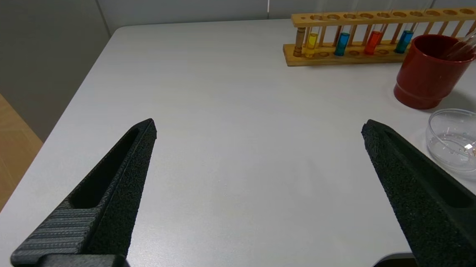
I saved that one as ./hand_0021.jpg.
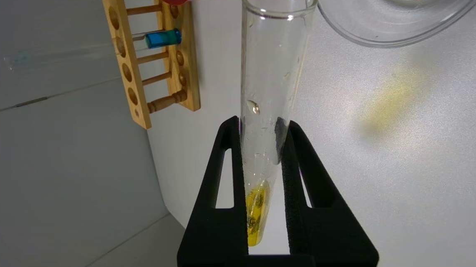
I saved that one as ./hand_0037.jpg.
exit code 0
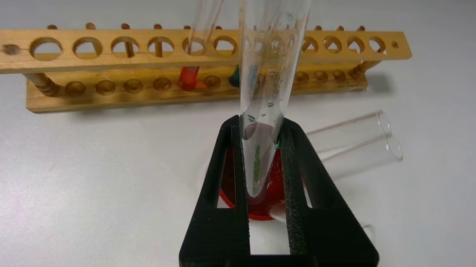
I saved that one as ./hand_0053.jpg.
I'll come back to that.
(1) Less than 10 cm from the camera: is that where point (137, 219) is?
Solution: no
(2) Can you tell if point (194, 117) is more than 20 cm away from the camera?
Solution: yes
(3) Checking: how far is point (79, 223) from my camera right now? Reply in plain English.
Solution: Somewhere near 25.6 cm.
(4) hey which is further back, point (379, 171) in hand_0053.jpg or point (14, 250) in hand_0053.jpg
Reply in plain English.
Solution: Point (379, 171) in hand_0053.jpg is further.
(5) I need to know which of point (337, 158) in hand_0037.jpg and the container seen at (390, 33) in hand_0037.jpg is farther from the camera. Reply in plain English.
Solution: Point (337, 158) in hand_0037.jpg is the farther one.
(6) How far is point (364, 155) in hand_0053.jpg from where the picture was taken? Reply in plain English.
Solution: Roughly 35.7 cm from the viewpoint.
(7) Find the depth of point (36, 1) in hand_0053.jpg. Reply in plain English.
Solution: It's roughly 31.9 cm from the lens.
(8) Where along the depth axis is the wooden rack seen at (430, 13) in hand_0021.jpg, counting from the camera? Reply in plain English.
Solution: It's 47.2 cm away.
